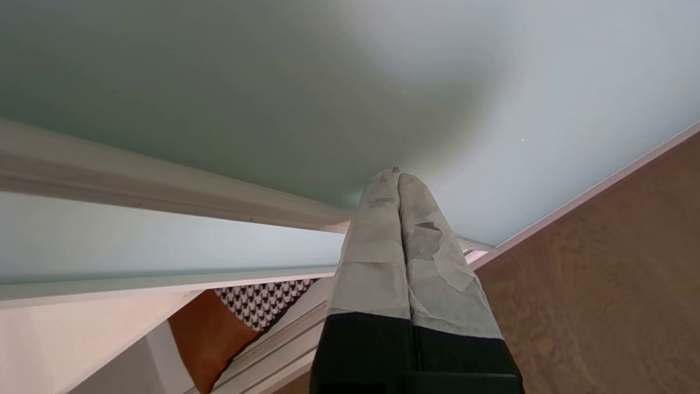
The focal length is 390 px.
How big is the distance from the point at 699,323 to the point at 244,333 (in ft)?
2.71

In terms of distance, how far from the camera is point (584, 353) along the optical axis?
70.4 cm

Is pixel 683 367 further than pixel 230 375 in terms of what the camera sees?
No

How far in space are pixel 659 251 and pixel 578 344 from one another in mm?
219

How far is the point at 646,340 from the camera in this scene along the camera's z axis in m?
0.67

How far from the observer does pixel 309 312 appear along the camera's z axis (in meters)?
0.85

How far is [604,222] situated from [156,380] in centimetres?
106.6

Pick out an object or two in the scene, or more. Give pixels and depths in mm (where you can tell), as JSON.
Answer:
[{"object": "door", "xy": [270, 74]}, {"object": "cushion", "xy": [227, 325], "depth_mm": 784}]

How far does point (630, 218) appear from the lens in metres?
0.71

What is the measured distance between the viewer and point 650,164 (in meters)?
0.71

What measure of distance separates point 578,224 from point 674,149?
21.3 centimetres

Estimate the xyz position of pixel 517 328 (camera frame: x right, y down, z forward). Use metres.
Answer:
(0.326, 0.256, 0.753)

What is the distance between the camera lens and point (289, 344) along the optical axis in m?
0.85

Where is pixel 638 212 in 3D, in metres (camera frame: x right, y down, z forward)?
(0.532, 0.028, 0.709)

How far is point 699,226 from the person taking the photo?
0.67 metres

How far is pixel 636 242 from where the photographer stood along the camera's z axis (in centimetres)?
70.2
